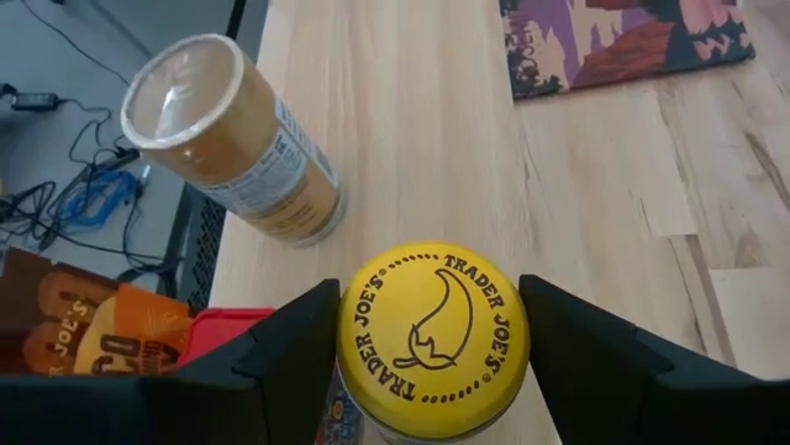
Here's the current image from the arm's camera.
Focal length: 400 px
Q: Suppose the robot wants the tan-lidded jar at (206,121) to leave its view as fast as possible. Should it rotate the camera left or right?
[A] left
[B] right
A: B
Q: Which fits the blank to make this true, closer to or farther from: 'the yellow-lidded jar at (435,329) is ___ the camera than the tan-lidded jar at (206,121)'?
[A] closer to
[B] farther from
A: A
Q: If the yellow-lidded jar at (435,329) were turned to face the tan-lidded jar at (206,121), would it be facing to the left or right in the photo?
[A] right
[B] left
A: B
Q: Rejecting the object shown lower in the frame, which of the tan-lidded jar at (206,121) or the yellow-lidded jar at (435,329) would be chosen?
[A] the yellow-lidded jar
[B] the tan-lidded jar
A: B
